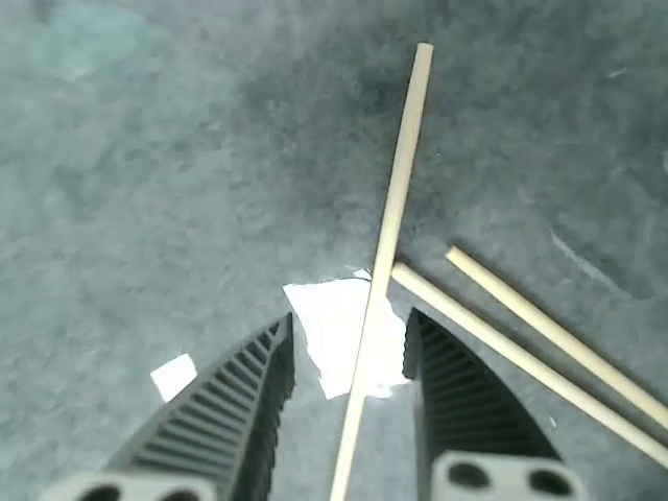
the slanted chopstick at column 391, row 230 to the spot at pixel column 551, row 293 dist: 2 in
the slanted chopstick at column 391, row 230 z-depth: 6 in
the spot at pixel column 541, row 302 depth value: 6 in
estimated depth of the spot at pixel column 551, row 293: 6 in
the spot at pixel column 440, row 310 z distance from camera: 6 in
depth to the spot at pixel column 616, row 123: 6 in
